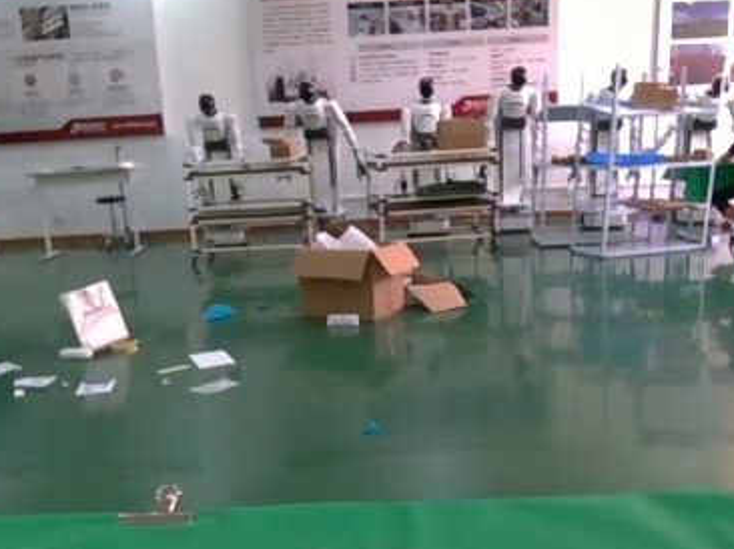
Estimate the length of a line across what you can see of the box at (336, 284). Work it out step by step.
Actual span ~ 58.5 cm
Edge pixels: (300, 286), (404, 281)
Span in the image = sqrt((404 - 300)**2 + (286 - 281)**2) = 104 px
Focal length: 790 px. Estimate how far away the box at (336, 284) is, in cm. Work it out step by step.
Depth = focal length * actual span / span in the image = 790 * 58.5 / 104 = 444.4 cm
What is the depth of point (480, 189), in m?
6.520
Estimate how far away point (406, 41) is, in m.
6.322
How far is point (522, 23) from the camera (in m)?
6.313
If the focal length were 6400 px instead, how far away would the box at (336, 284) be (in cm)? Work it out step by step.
Depth = focal length * actual span / span in the image = 6400 * 58.5 / 104 = 3600.0 cm
